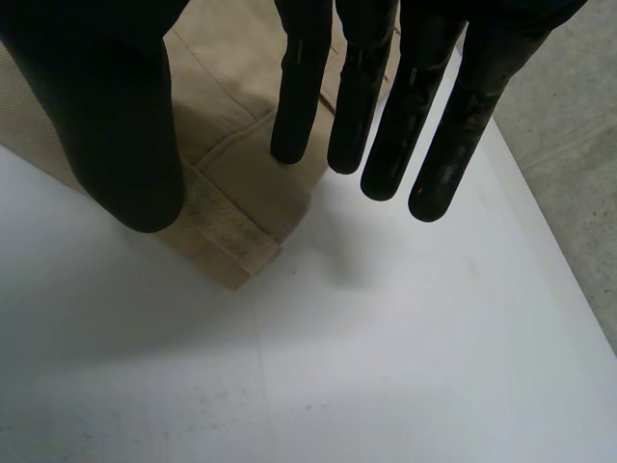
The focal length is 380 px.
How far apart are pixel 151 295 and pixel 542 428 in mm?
253

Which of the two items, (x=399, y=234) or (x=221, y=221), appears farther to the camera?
(x=399, y=234)

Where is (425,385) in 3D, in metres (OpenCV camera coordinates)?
(0.056, 0.073, 0.176)

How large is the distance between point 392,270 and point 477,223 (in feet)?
0.55

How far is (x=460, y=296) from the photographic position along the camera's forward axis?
234mm

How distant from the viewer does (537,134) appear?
1.893 feet

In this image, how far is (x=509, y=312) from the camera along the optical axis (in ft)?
0.92

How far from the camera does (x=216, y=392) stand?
0.11 metres

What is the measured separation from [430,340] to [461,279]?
68mm

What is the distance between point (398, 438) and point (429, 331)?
0.06 m

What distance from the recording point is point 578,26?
55.6cm

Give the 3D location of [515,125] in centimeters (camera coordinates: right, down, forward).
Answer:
(33.6, -16.4, 60.3)

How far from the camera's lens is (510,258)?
34.5cm

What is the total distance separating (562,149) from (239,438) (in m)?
0.61

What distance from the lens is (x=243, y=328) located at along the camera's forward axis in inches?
5.06

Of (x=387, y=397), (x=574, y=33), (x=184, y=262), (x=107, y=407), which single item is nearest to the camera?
(x=107, y=407)

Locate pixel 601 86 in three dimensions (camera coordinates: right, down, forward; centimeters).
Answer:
(41.3, -19.8, 52.5)

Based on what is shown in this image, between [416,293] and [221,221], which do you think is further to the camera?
[416,293]

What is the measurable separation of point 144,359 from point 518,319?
0.913 feet

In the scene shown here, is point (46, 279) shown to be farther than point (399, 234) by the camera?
No

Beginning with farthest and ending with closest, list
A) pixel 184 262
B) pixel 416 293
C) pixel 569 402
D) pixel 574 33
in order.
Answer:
pixel 574 33
pixel 569 402
pixel 416 293
pixel 184 262

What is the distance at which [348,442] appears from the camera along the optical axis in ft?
0.44

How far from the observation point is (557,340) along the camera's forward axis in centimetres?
33.5
